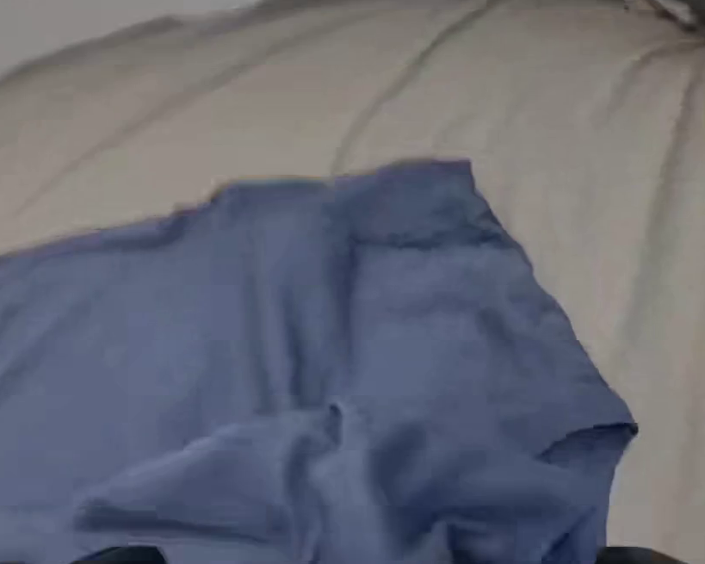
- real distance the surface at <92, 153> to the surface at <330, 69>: 300 mm
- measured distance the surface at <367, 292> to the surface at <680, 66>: 591 mm
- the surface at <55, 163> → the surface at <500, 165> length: 493 mm
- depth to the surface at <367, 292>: 277 mm
